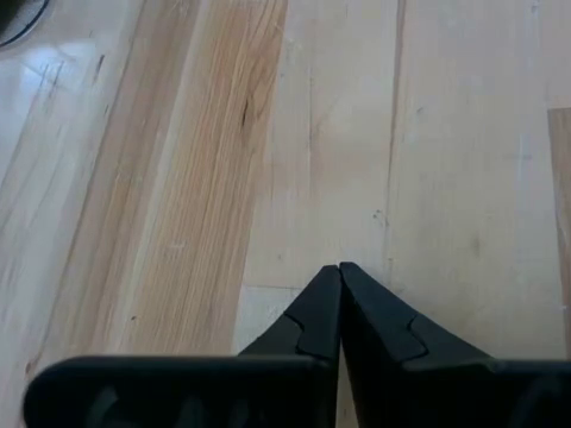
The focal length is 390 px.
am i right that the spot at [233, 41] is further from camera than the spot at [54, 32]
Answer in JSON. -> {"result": false}
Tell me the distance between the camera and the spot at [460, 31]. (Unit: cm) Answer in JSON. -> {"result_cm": 11.5}
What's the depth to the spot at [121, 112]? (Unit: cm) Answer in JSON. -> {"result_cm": 16.0}
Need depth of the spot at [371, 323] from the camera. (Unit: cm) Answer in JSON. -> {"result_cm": 7.0}
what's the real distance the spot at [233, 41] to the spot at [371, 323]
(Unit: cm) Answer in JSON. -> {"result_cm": 12.0}
